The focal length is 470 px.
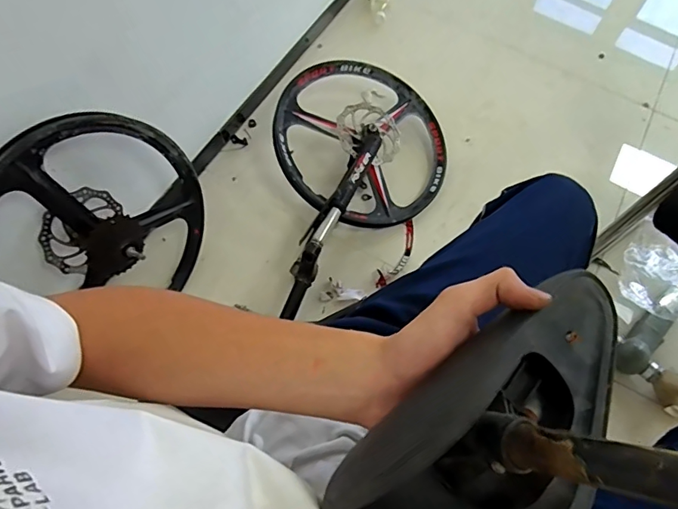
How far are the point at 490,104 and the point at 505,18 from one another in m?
0.316

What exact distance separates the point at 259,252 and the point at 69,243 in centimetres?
37.1

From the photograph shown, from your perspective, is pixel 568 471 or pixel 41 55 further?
pixel 41 55

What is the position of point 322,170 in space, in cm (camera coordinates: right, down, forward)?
(-3.9, -21.5, 124.0)

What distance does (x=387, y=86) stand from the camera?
1.193m

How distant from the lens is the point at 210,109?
1.055m

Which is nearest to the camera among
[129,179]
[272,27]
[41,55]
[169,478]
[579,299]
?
[169,478]

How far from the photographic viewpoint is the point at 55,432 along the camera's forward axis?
0.757 ft

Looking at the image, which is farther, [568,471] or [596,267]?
[596,267]

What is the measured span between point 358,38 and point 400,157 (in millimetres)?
405

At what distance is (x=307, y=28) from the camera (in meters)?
1.305

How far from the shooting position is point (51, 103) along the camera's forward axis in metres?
0.688

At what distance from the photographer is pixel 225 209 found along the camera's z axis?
1142mm

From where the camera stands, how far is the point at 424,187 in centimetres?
113.5

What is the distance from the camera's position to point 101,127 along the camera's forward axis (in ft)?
2.556

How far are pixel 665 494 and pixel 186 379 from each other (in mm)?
259

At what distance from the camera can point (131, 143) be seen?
835 mm

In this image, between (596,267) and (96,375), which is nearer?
(96,375)

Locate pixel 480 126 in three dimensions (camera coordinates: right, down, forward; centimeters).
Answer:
(37.3, -33.6, 123.3)

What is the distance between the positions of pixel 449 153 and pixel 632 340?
60.3 centimetres

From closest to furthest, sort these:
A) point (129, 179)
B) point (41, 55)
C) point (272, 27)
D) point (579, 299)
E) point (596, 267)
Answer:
1. point (579, 299)
2. point (41, 55)
3. point (129, 179)
4. point (596, 267)
5. point (272, 27)

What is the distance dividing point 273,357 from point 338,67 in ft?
3.223

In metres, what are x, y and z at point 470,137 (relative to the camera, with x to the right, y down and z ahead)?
(0.342, -0.303, 1.221)
